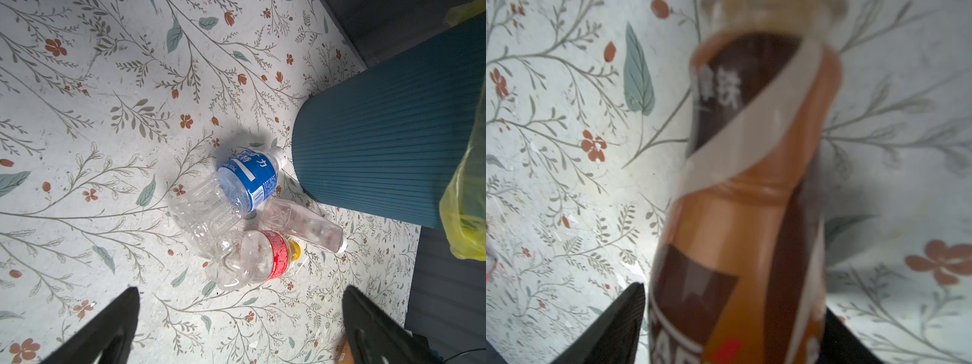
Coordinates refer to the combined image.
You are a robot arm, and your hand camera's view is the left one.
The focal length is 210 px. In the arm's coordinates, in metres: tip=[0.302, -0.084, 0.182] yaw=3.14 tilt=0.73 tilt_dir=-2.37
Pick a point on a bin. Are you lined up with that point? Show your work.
Bin: pixel (391, 140)
Spot straight below the gripper: (157, 231)
Error right in the image ≈ 0.205 m
Error up in the image ≈ 0.093 m
Image right, in the arm's axes = (cos(yaw), sin(yaw)) = (cos(3.14), sin(3.14)) = (-1.000, 0.002)
Image up, in the arm's axes = (-sin(yaw), cos(yaw)) = (-0.002, -1.000)
Move = error right × image right + error up × image up = 0.205 × (-1.000, 0.002) + 0.093 × (-0.002, -1.000) = (-0.205, -0.093) m
Goal = tip + move = (0.302, -0.084) + (-0.205, -0.093) = (0.097, -0.177) m
Length of the move = √((-0.205)² + (-0.093)²) = 0.225 m
Lined up (within 0.02 m)? 0.225 ≥ 0.02, so no
